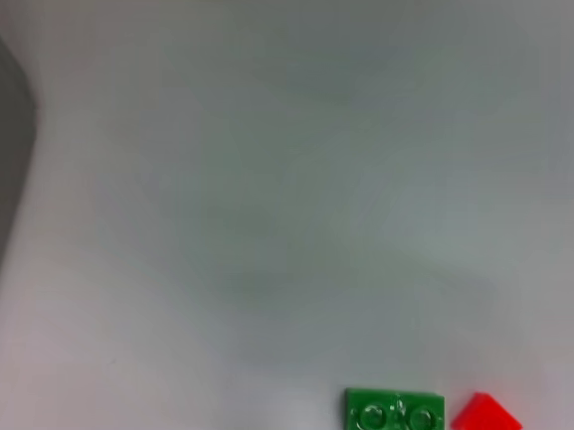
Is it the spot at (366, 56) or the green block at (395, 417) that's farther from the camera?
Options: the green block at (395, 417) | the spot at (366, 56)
the spot at (366, 56)
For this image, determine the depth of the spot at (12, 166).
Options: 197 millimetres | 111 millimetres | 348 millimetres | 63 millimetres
197 millimetres
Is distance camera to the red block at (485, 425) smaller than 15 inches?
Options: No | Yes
Yes
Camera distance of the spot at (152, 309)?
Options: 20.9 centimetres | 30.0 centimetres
20.9 centimetres
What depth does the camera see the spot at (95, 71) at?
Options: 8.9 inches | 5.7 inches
8.9 inches
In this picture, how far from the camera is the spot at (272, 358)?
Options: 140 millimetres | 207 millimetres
207 millimetres
